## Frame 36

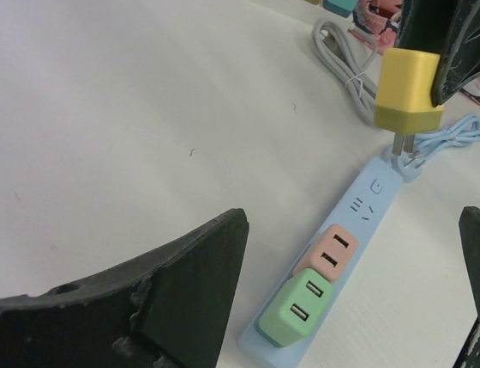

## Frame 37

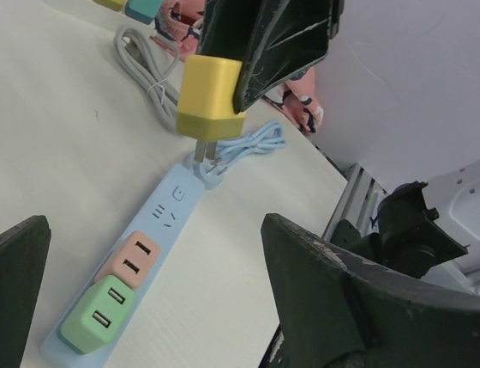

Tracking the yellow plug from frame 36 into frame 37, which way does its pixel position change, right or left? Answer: left
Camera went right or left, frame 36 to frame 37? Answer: right
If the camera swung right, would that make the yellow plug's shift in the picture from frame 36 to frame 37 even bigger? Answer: yes
